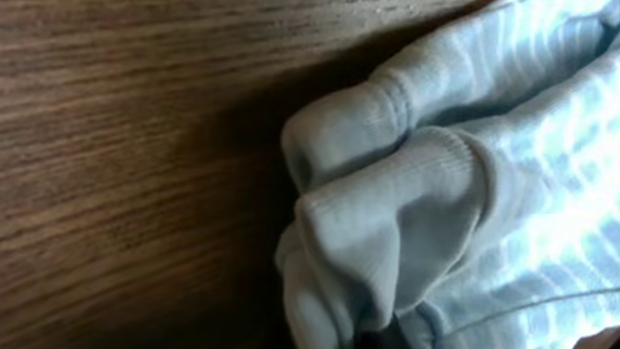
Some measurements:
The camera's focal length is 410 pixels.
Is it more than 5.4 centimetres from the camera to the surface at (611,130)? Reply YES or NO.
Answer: YES.
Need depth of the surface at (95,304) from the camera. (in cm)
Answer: ~7.7 centimetres.
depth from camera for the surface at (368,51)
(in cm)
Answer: ~8.7 centimetres.
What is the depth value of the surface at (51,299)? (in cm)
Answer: ~7.2 centimetres.
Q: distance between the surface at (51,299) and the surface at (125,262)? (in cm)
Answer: ~1.2 centimetres.
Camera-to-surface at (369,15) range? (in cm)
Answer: ~8.4 centimetres.
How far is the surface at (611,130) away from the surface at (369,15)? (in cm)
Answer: ~8.0 centimetres.
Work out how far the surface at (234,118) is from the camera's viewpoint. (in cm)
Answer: ~7.7 centimetres.
